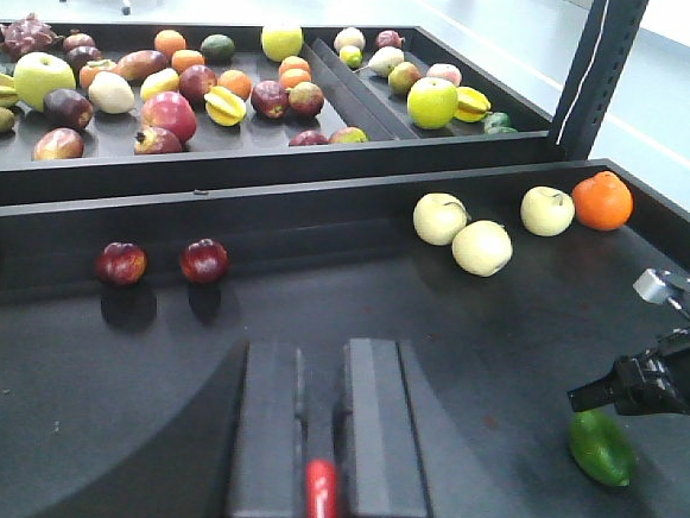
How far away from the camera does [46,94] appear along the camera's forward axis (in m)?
1.062

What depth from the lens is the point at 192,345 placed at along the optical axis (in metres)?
0.700

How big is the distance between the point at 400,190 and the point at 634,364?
471 millimetres

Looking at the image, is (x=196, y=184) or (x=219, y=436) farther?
(x=196, y=184)

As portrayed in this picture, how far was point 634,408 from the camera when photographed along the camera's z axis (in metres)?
0.574

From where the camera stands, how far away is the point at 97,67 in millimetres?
1175

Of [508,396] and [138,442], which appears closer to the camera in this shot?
[138,442]

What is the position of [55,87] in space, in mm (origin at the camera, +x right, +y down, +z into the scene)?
(-545, -323, 1072)

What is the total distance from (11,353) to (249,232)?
0.362 m

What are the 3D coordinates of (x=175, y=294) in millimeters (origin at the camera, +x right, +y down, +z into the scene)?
(-225, 46, 767)

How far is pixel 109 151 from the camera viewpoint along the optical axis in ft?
3.400

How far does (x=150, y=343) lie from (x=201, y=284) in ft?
0.392

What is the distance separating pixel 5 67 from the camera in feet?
3.860

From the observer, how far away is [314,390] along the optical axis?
0.664 metres

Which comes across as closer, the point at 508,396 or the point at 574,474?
the point at 574,474

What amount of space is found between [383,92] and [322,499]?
1.402 meters

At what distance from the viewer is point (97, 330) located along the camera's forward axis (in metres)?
0.700

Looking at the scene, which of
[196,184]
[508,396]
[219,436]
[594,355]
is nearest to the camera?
[219,436]

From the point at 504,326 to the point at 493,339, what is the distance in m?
0.034

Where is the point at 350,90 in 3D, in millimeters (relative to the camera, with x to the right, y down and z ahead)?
(13, -378, 1296)

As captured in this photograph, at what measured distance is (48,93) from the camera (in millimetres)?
1065

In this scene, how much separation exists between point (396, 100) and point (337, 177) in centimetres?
45.1

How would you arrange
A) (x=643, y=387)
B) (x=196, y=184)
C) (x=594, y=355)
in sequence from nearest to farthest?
1. (x=643, y=387)
2. (x=594, y=355)
3. (x=196, y=184)
